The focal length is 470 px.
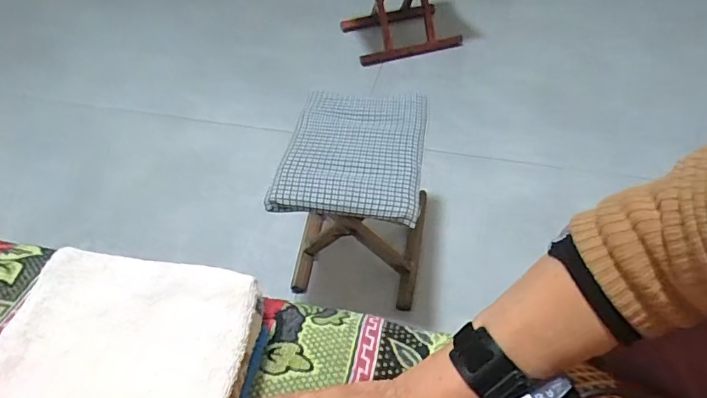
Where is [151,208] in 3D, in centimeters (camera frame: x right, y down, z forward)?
(-48.6, 2.3, 114.2)

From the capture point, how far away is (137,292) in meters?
0.378

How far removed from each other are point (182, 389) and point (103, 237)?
2.996 ft

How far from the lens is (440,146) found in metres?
1.191

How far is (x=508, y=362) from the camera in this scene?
0.343m

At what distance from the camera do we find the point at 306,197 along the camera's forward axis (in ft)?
2.375

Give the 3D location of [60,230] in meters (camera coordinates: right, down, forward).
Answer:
(-0.708, 0.075, 1.143)

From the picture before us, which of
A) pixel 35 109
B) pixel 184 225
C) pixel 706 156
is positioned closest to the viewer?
pixel 706 156

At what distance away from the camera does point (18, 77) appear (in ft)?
5.591

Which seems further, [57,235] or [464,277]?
[57,235]

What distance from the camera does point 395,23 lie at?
163.5 cm

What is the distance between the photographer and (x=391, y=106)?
0.849 m

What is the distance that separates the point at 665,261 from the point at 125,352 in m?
0.375

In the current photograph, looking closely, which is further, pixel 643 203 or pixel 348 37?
pixel 348 37

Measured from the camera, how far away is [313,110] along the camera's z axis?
2.826 feet

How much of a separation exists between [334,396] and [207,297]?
12.5 centimetres

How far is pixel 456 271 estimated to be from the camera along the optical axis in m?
0.993

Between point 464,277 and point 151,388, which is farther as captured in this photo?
point 464,277

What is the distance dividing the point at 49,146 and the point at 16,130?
0.589 feet

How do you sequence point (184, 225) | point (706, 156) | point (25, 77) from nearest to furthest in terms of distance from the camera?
point (706, 156)
point (184, 225)
point (25, 77)

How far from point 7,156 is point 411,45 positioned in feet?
4.109

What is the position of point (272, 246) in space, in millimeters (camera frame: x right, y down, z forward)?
(-180, 105, 1054)

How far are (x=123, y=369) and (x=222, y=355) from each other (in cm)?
7.3
